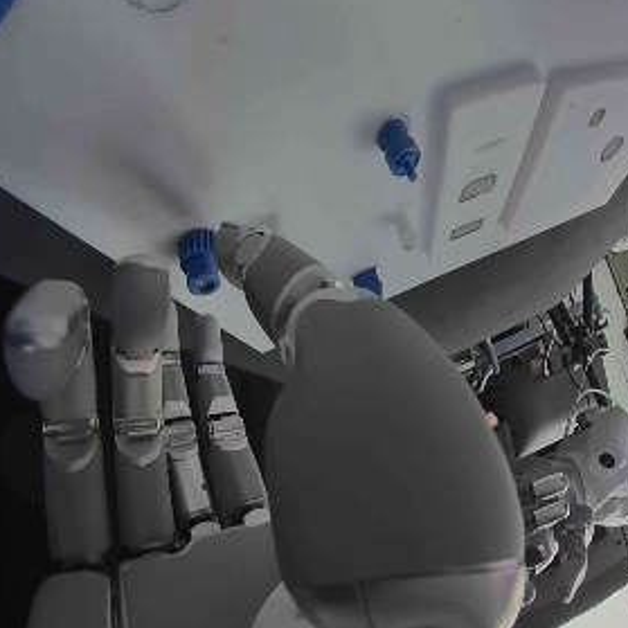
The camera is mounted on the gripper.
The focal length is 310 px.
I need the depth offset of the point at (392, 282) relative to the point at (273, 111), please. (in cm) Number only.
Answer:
14.6
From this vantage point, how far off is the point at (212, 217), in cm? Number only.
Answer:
13.0
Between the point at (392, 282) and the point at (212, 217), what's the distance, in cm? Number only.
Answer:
15.9
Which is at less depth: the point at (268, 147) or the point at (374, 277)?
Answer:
point at (268, 147)
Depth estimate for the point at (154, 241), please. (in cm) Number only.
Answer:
12.8
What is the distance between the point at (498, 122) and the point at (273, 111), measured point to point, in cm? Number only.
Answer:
10.3
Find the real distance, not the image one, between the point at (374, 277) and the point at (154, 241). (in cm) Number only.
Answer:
14.3
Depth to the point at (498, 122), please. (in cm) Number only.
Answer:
12.0
